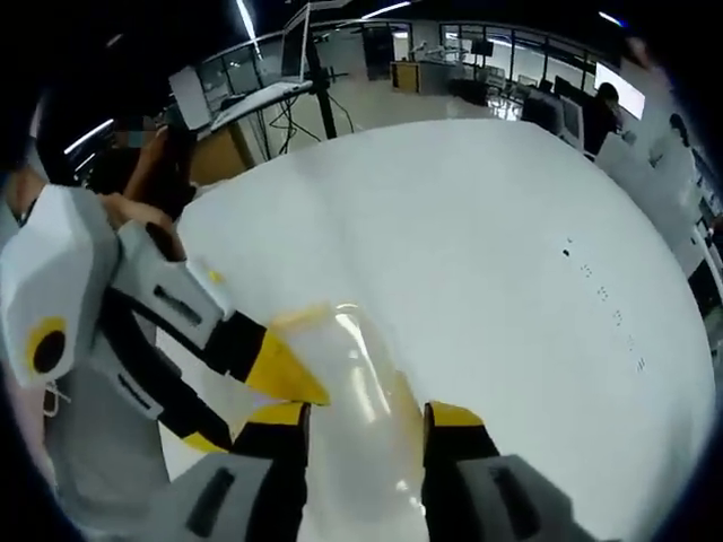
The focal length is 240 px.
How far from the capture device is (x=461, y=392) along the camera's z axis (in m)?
0.181

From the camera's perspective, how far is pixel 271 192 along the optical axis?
383mm

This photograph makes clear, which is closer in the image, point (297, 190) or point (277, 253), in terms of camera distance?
point (277, 253)

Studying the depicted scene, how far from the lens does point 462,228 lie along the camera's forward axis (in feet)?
0.927

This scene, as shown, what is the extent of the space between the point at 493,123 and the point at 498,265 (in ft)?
2.017

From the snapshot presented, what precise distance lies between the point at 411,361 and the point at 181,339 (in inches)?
7.04

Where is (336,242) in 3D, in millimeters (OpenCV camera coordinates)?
(-35, -56, 291)

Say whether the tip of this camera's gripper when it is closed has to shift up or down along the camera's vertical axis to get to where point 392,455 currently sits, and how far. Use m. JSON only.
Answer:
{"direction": "down", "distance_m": 0.083}

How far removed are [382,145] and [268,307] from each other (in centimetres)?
40.6

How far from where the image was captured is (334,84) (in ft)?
12.098

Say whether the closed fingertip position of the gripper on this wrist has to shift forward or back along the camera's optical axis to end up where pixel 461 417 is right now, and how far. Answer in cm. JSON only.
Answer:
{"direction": "back", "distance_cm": 3.7}

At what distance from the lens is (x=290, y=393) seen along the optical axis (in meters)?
0.102

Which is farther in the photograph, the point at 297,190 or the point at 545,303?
the point at 297,190

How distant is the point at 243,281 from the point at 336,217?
151 mm

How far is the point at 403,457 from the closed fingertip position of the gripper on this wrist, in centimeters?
9.2

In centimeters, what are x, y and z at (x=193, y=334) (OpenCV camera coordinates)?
(-6.9, 1.9, 7.7)

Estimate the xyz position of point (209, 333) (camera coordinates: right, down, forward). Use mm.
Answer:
(-63, 19, 81)

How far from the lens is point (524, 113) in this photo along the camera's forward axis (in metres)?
2.183

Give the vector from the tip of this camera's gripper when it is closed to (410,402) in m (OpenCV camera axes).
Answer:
(0.028, 0.042, 0.055)

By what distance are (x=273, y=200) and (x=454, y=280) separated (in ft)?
1.029

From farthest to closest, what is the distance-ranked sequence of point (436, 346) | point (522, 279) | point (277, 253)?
point (277, 253) → point (522, 279) → point (436, 346)

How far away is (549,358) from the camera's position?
7.07 inches

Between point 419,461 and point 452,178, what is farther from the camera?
point 452,178

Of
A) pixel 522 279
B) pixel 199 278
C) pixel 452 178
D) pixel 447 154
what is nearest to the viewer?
pixel 199 278

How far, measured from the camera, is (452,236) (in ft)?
0.906

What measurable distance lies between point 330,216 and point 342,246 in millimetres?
65

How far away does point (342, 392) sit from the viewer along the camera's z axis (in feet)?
0.636
